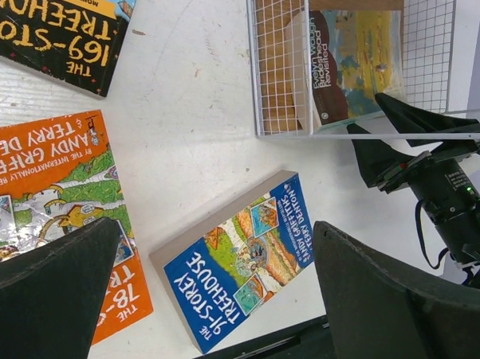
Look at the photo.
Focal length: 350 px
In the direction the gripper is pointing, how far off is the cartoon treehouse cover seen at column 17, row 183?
7.9 cm.
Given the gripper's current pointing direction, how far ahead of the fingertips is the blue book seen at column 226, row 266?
9.0 cm.
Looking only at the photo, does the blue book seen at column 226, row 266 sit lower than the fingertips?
Yes.
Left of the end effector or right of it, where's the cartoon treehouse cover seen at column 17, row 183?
Left.
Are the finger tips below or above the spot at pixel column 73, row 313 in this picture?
Above.
